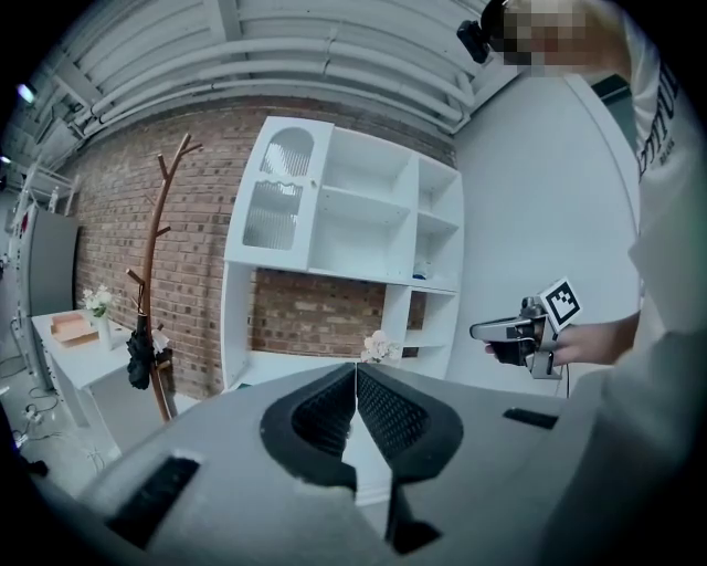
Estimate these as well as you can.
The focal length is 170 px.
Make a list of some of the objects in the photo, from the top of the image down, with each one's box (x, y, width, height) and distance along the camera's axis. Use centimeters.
white cabinet: [225, 118, 109, 152], 53.1 cm
white cabinet: [309, 128, 109, 155], 84.2 cm
white cabinet: [414, 157, 49, 133], 86.2 cm
white cabinet: [381, 285, 79, 94], 86.1 cm
white flower bouquet: [361, 331, 41, 32], 61.6 cm

